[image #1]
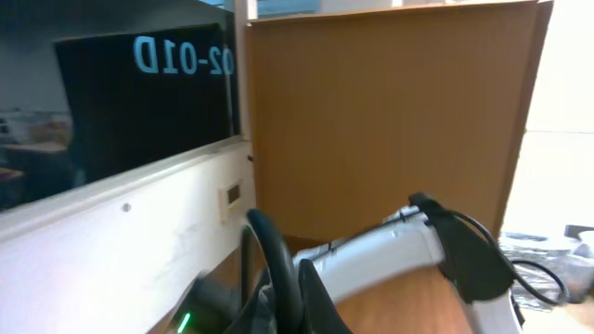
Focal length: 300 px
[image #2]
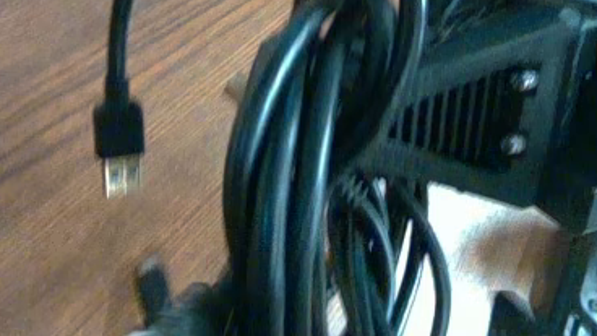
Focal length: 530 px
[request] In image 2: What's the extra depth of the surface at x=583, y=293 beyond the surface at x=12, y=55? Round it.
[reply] ~4 inches
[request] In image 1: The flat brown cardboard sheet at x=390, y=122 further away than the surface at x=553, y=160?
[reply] no
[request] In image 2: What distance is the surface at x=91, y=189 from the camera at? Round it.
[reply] ~11 inches
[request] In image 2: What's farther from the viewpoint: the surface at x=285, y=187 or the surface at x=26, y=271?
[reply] the surface at x=26, y=271
